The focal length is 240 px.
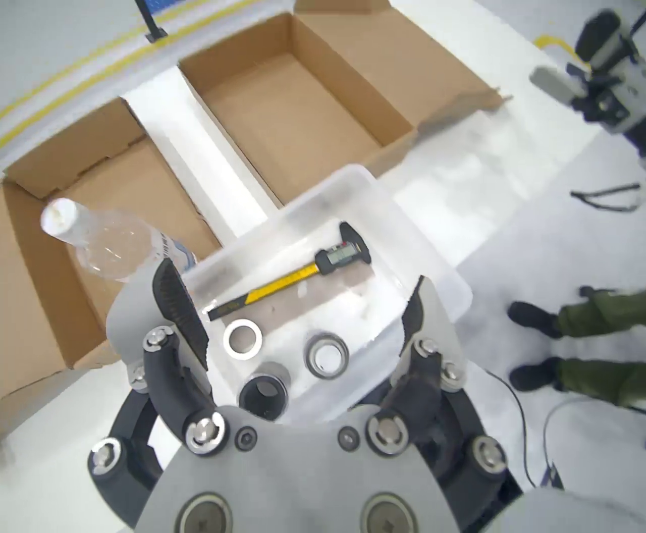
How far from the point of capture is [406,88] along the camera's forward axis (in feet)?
1.189

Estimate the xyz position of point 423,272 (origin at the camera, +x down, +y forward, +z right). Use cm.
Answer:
(0.4, 29.1, 14.4)

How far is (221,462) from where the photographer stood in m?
0.054

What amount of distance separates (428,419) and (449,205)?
1.259 ft

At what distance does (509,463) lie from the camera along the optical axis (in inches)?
23.36

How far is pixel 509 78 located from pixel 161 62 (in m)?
2.034

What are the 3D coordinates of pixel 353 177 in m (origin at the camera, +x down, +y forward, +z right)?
(-0.109, 0.285, 0.057)

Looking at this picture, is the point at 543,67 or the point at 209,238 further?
the point at 209,238

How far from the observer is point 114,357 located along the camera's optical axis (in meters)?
0.291

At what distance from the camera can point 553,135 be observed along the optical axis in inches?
16.00

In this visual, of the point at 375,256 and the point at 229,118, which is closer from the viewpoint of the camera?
the point at 375,256

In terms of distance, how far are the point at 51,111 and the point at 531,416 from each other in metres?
3.147

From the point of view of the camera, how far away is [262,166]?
0.383 metres

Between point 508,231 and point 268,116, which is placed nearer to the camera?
point 268,116

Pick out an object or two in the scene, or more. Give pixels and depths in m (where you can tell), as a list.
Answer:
- white ring (243, 338)
- clear bin (444, 287)
- yellow caliper (298, 277): 0.331 m
- dark socket (263, 394): 0.247 m
- metal bearing (329, 355): 0.224 m
- clear bottle (115, 242)

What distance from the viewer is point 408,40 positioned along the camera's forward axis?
17.54 inches

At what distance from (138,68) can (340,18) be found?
185.7 cm

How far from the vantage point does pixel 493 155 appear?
39.3 cm
